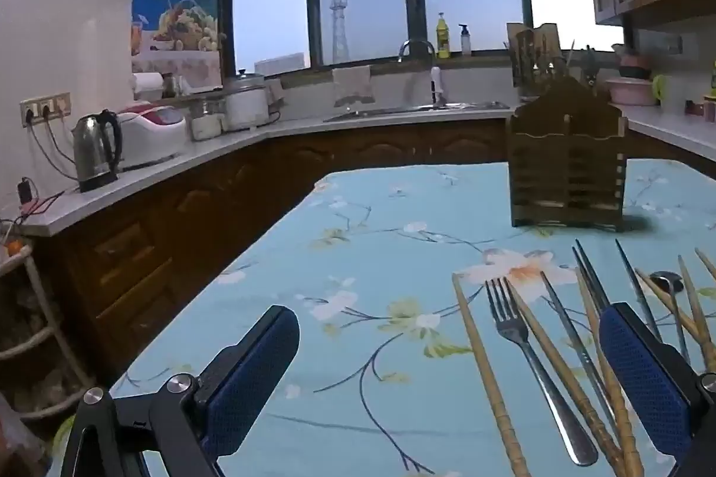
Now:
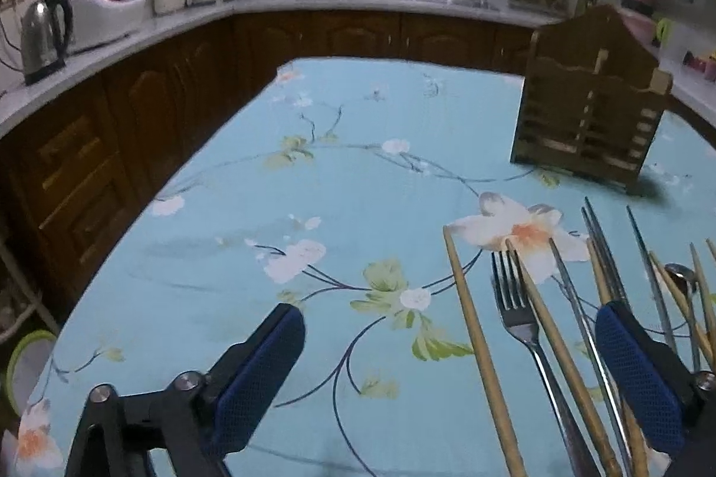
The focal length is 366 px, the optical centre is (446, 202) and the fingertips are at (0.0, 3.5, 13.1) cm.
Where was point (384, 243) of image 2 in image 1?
[403, 288]
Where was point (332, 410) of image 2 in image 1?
[358, 392]
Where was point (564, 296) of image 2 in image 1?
[551, 309]
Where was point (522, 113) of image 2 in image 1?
[513, 182]
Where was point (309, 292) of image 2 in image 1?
[345, 323]
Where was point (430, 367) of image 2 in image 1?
[437, 362]
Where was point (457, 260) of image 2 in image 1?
[462, 294]
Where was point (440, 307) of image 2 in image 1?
[447, 324]
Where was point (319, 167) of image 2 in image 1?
[354, 246]
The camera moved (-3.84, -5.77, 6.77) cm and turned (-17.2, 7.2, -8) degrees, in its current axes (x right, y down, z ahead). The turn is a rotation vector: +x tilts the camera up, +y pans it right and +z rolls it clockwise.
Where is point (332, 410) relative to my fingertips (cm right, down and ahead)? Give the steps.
In image 1: (358, 392)
Lens distortion: noticeable, but triangulation still works here
Without the rotation = (358, 392) rotated by (17.2, -7.2, 8) degrees = (301, 257)
Shift in y = 257 − 410 = -153 px
Pixels from centre = 257 − 202 = 55 px
Depth = (focal length × move down − pixels from centre × move ahead) ÷ shift = (366 × (-5.77) − 55 × 6.77) ÷ (-153) = (-2111.82 − 372.35) ÷ (-153) = -2484.17 ÷ (-153) = 16.2 cm
Right of the camera ≈ -6.0 cm
Down from the camera ≈ 10.9 cm
From the fingertips = (right, down, depth) − fingertips = (-6.0, 10.9, 16.2) − (0.0, 3.5, 13.1) = (-6.0, 7.4, 3.1) cm
Between the fingers? no
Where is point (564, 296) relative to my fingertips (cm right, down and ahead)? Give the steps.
In image 1: (551, 309)
Lens distortion: small
Without the rotation = (551, 309) rotated by (17.2, -7.2, 8) degrees = (492, 205)
Shift in y = 205 − 296 = -91 px
Pixels from centre = 205 − 202 = 3 px
Depth = (focal length × move down − pixels from centre × move ahead) ÷ shift = (366 × (-5.77) − 3 × 6.77) ÷ (-91) = (-2111.82 − 20.31) ÷ (-91) = -2132.13 ÷ (-91) = 23.4 cm
Right of the camera ≈ 8.0 cm
Down from the camera ≈ 6.4 cm
From the fingertips = (right, down, depth) − fingertips = (8.0, 6.4, 23.4) − (0.0, 3.5, 13.1) = (8.0, 2.9, 10.3) cm
Between the fingers? no
